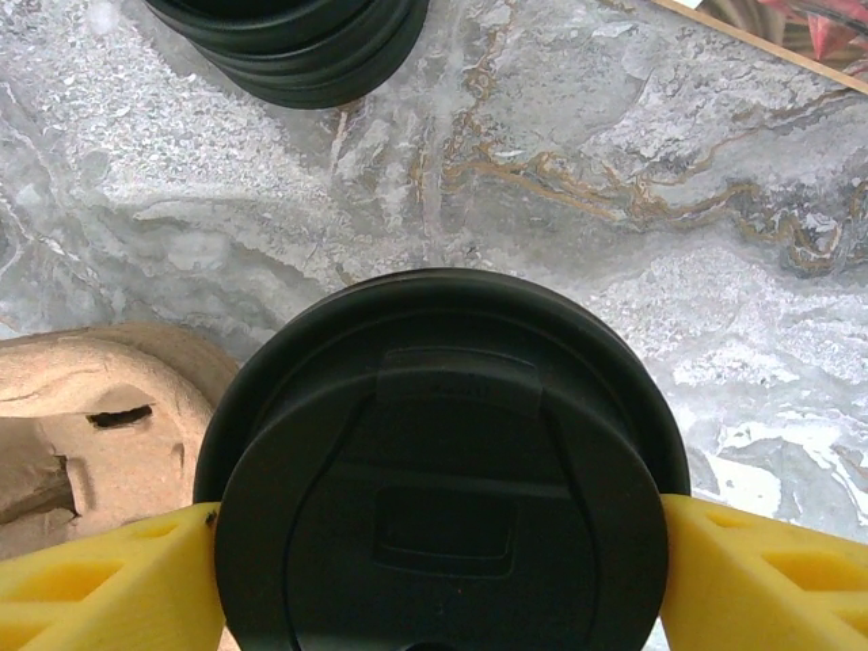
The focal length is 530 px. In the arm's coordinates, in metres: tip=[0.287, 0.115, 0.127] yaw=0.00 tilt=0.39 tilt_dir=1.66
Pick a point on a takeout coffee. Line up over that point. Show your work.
Takeout coffee: pixel (441, 490)
Spot straight below the gripper: (441, 526)
Gap right in the picture ≈ 0.001 m
Gap up in the picture ≈ 0.013 m
Picture right, in the arm's axes = (cos(yaw), sin(yaw)) = (cos(0.00), sin(0.00)) = (1.000, 0.000)
Picture up, in the arm's axes = (-sin(yaw), cos(yaw)) = (0.000, 1.000)
Move = gap right * picture right + gap up * picture up = 0.001 * (1.000, 0.000) + 0.013 * (0.000, 1.000) = (0.001, 0.013) m
Goal = tip + move = (0.287, 0.115) + (0.001, 0.013) = (0.288, 0.128) m
Distance to move = sqrt(0.001^2 + 0.013^2) = 0.013 m
Lined up before the move (within 0.02 m)? 0.013 < 0.02, so yes
